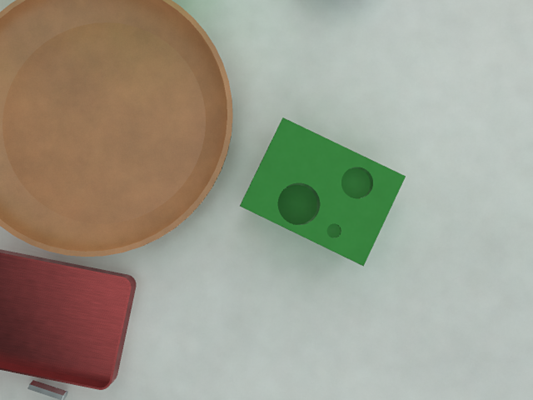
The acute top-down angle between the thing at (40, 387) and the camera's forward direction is 70 deg.
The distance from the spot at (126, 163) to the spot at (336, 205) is 20.1 cm.
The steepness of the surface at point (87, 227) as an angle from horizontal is 25 deg.
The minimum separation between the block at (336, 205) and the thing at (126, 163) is 3.1 cm.
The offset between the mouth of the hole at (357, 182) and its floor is 0.9 cm.
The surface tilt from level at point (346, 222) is 0 deg.
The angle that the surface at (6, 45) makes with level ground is 41 deg.
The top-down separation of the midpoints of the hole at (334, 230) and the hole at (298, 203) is 3.5 cm.
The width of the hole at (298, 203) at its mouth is 3.4 cm.
